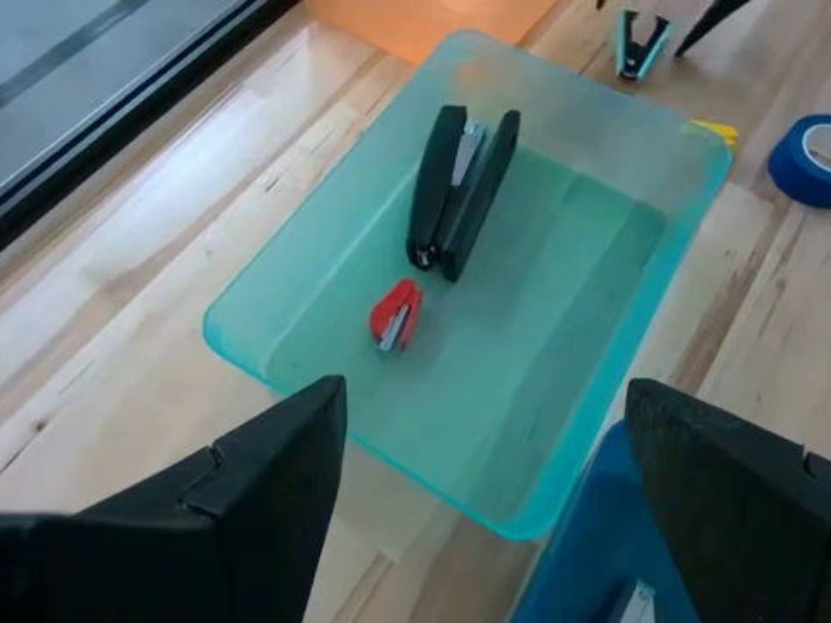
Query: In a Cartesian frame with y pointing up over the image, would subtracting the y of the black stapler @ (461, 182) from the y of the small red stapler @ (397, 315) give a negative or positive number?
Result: negative
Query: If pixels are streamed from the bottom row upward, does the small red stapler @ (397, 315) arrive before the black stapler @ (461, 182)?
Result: yes
